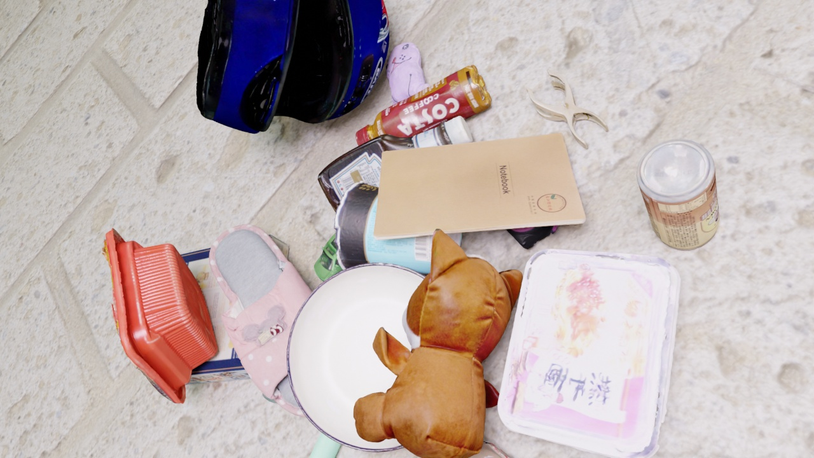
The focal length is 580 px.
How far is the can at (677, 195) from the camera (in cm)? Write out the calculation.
Endpoints: (679, 140), (679, 249)
Actual size ≈ 9.6 cm
Size in the image = 249 - 140 = 109 px
Depth = focal length · actual size / size in the image = 580 · 9.6 / 109 = 51.1 cm
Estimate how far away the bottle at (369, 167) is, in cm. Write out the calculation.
Endpoints: (322, 190), (463, 119)
Actual size ≈ 19.5 cm
Size in the image = √((463 - 322)² + (190 - 119)²) = 158 px
Depth = focal length · actual size / size in the image = 580 · 19.5 / 158 = 71.6 cm
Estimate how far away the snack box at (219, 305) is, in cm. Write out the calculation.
Endpoints: (210, 248), (210, 382)
Actual size ≈ 18.0 cm
Size in the image = 382 - 248 = 134 px
Depth = focal length · actual size / size in the image = 580 · 18.0 / 134 = 77.9 cm
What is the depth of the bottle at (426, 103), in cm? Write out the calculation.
Endpoints: (357, 144), (484, 81)
Actual size ≈ 18.0 cm
Size in the image = √((484 - 357)² + (144 - 81)²) = 142 px
Depth = focal length · actual size / size in the image = 580 · 18.0 / 142 = 73.5 cm
